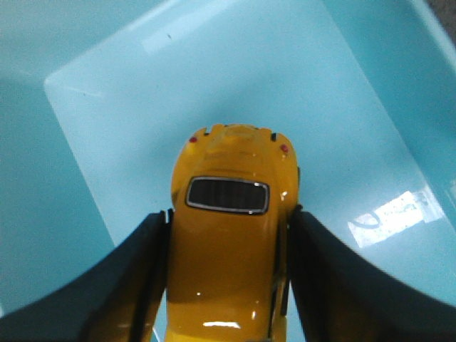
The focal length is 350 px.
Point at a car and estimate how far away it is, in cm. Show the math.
Pixel: (235, 183)
Opposite edges: (171, 231), (286, 237)
Span in the image = sqrt((286 - 171)^2 + (237 - 231)^2) = 115 px
Physical span ≈ 3.8 cm
Distance = focal length * physical span / span in the image = 350 * 3.8 / 115 = 11.6 cm
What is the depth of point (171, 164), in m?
0.261
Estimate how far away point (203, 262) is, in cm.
10.6
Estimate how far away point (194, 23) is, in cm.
25.8
